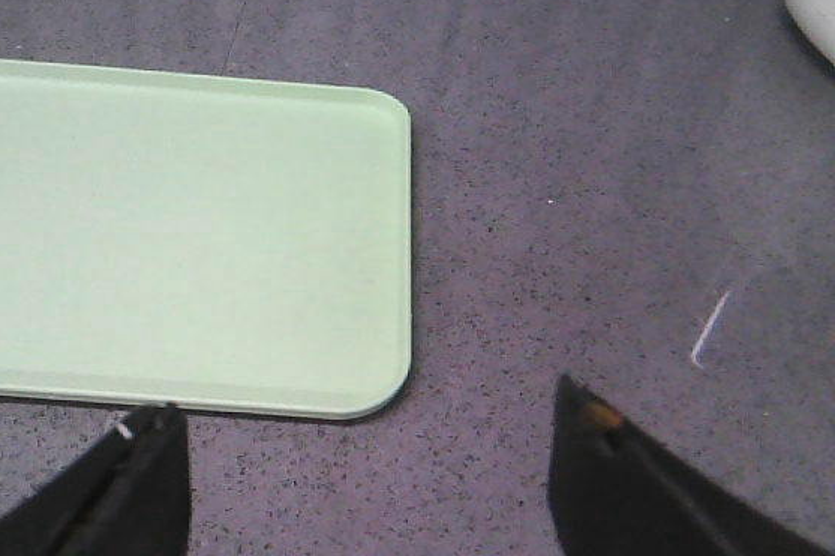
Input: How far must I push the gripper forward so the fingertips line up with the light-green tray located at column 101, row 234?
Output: Looks like 28.7 centimetres.
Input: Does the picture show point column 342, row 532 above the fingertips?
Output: No.
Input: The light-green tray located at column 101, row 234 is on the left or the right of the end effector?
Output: I'm going with left.
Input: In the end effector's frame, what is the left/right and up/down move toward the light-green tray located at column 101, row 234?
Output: It's 14.3 centimetres left and 6.4 centimetres down.
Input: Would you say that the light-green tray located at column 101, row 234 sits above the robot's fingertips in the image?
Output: Yes.
